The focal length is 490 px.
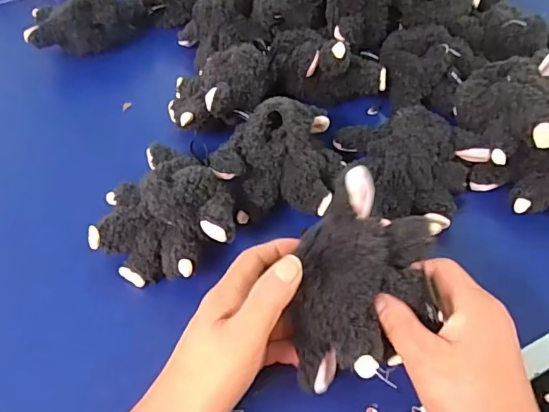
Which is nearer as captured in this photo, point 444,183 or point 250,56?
point 444,183

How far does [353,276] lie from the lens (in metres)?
0.307

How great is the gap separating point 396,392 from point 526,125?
0.785 feet

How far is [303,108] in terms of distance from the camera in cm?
43.4

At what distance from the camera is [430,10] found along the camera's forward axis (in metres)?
0.508

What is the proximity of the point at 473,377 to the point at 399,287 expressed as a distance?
0.066 metres

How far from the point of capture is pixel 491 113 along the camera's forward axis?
43.5cm

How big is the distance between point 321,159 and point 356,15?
18.1 centimetres

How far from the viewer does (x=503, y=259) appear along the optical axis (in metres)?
0.411

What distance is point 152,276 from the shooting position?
39.4 cm

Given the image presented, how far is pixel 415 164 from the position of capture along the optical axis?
417mm

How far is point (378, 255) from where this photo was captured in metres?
0.309

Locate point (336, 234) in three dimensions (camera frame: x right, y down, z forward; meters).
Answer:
(0.040, 0.019, 0.318)

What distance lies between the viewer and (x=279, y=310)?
0.935ft

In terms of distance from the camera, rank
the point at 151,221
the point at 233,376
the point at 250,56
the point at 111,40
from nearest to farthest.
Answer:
the point at 233,376 < the point at 151,221 < the point at 250,56 < the point at 111,40

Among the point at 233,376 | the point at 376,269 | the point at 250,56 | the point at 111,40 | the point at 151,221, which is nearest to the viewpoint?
the point at 233,376

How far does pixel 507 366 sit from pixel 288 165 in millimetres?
226

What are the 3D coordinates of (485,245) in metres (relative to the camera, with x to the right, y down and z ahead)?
(0.181, 0.034, 0.417)

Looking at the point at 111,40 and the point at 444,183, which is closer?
the point at 444,183

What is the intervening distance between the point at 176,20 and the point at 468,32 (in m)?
0.359

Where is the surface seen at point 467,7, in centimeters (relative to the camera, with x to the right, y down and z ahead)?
(20.1, -20.7, 50.9)

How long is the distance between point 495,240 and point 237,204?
22.5cm

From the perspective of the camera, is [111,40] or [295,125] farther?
[111,40]
